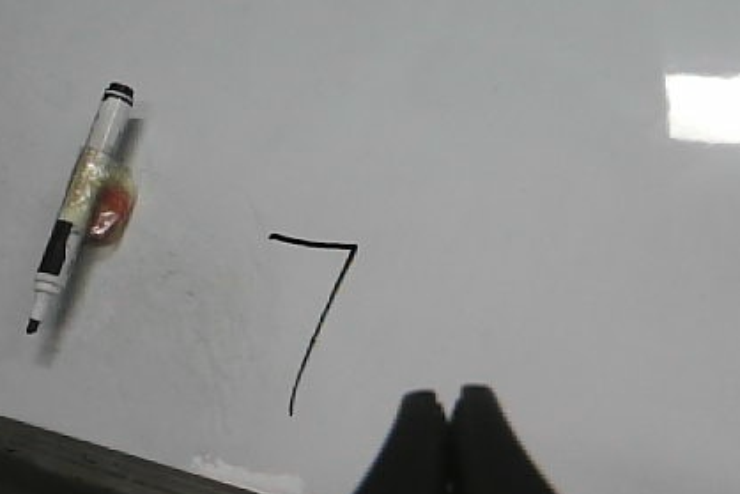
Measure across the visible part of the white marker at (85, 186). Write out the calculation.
Actual span ≈ 13.8 cm
Opposite edges: (27, 331), (126, 86)
Span in pixels = √((126 − 27)² + (331 − 86)²) = 264 px
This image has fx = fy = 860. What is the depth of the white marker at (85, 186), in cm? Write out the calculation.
Depth = focal length × actual span ÷ span in pixels = 860 × 13.8 ÷ 264 = 45.0 cm
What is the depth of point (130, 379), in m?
0.427
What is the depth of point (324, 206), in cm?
42.3
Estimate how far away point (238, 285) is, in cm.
42.4
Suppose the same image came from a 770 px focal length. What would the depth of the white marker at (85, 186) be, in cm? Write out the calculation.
Depth = focal length × actual span ÷ span in pixels = 770 × 13.8 ÷ 264 = 40.2 cm
